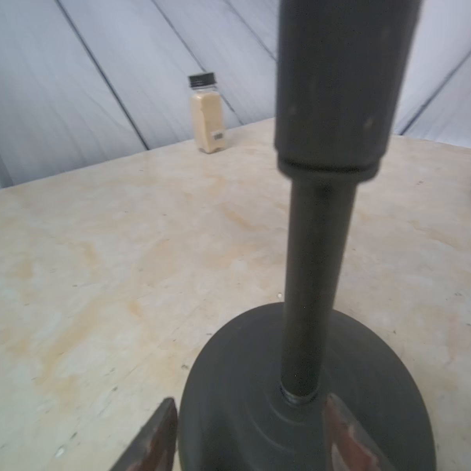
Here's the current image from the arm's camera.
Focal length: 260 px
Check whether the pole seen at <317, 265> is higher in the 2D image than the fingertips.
yes
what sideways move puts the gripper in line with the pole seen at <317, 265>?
right 17 millimeters
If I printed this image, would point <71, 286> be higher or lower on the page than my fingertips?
higher
